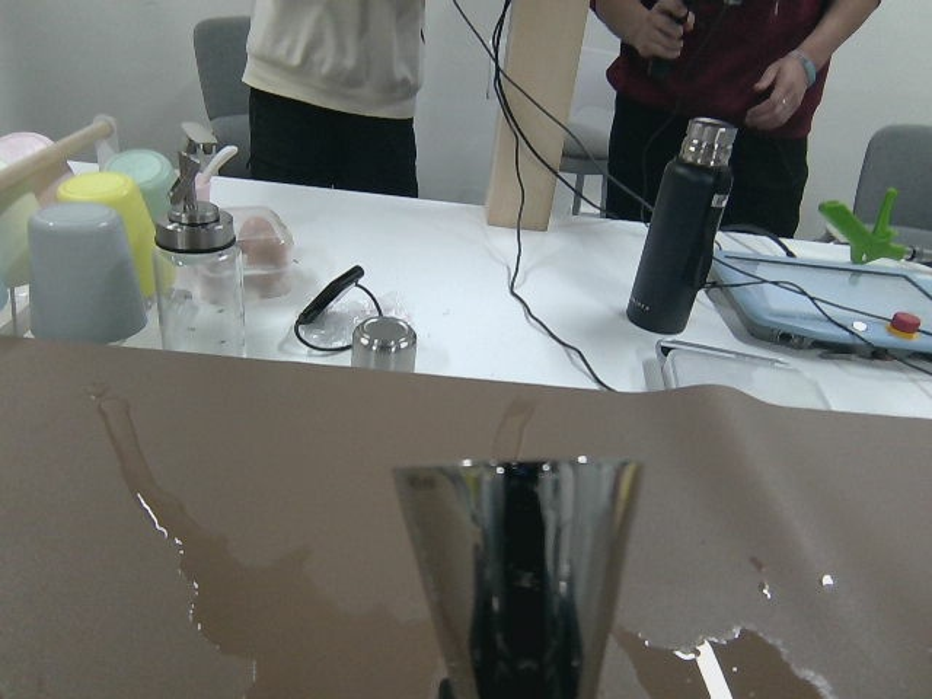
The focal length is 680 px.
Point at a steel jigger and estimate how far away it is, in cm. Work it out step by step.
Location: (516, 568)
Opposite edges: (421, 578), (621, 578)
Apparent size = 621 - 421 = 200 px
Real size: about 3.8 cm
Depth = focal length * real size / apparent size = 680 * 3.8 / 200 = 12.9 cm
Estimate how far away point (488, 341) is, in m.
0.71
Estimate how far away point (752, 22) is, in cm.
122.2
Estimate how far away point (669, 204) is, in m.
0.72
